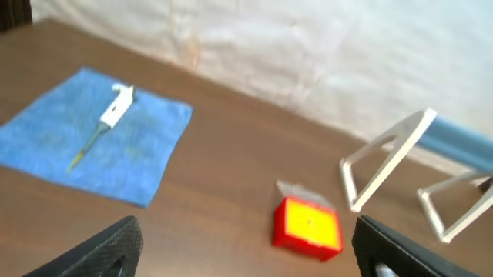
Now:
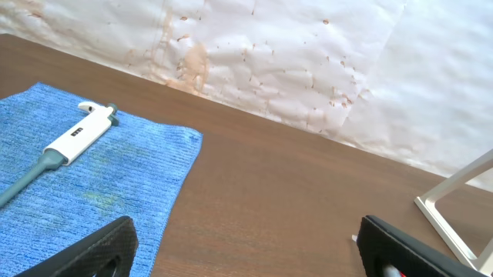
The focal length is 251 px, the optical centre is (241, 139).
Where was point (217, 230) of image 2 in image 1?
[194, 171]
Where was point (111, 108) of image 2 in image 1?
[131, 89]
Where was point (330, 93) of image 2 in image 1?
[294, 78]
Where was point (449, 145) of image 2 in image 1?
[385, 123]
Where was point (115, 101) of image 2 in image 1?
[134, 79]
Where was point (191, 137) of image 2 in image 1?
[185, 111]
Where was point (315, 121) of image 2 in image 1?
[282, 98]
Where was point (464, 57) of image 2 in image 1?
[399, 59]
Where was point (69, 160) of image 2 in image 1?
[111, 127]
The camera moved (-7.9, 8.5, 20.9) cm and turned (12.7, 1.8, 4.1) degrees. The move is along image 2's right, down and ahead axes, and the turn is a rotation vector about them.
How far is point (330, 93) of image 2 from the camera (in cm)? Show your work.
In image 1: (294, 78)
Lens distortion: small
Corrected for the turn = (294, 78) rotated by (-12.7, -1.8, -4.1) degrees = (282, 132)
Parallax in x = 282 - 330 = -48 px
Pixels from centre = 282 - 241 = 41 px
Depth = (focal length · move right - pixels from centre · move ahead) / parallax = (251 · (-7.9) - 41 · 20.9) / (-48) = (-1982.9 - 856.9) / (-48) = -2839.8 / (-48) = 59.2 cm
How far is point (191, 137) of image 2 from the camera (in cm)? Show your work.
In image 1: (185, 111)
Lens distortion: small
Corrected for the turn = (185, 111) rotated by (-12.7, -1.8, -4.1) degrees = (177, 171)
Parallax in y = 171 - 137 = 34 px
Pixels from centre = 171 - 139 = 32 px
Depth = (focal length · move down - pixels from centre · move ahead) / parallax = (251 · 8.5 - 32 · 20.9) / 34 = (2133.5 - 668.8) / 34 = 1464.7 / 34 = 43.1 cm
